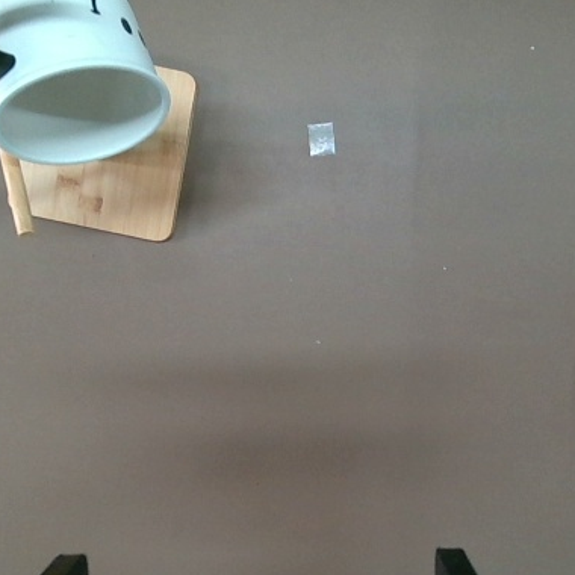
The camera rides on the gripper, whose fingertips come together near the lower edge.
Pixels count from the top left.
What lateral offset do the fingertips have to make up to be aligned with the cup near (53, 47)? Approximately 10.7 cm left.
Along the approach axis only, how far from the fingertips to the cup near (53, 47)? Around 12.6 cm to go.
